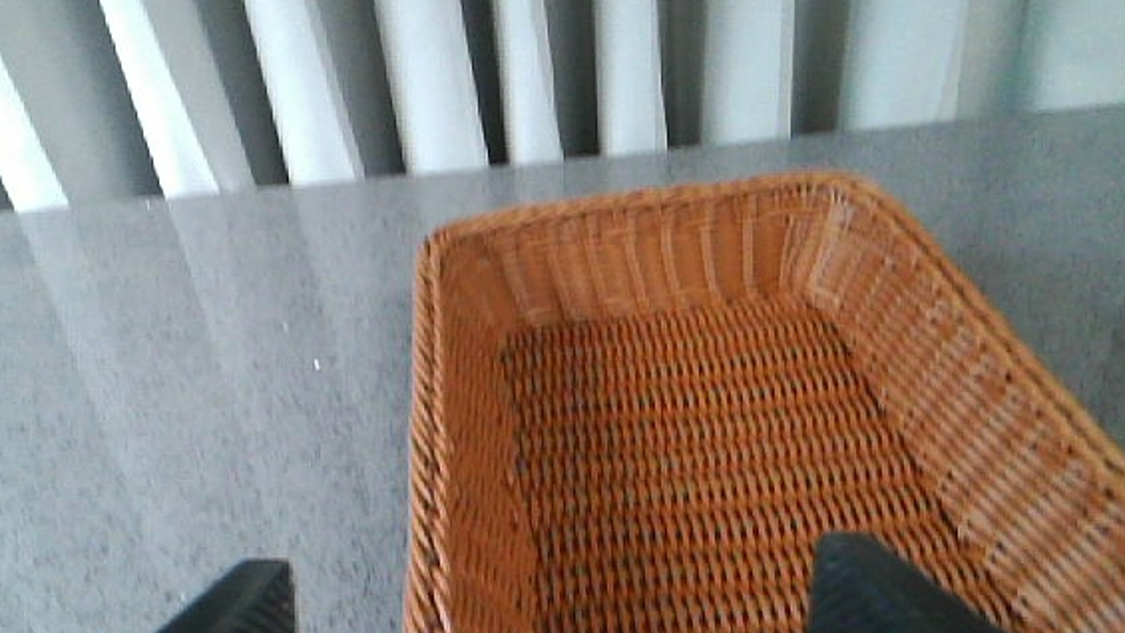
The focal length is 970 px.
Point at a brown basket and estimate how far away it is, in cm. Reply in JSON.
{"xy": [675, 383], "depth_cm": 47.2}
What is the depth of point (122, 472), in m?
0.468
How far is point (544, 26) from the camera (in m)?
0.691
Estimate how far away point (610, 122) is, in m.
0.736
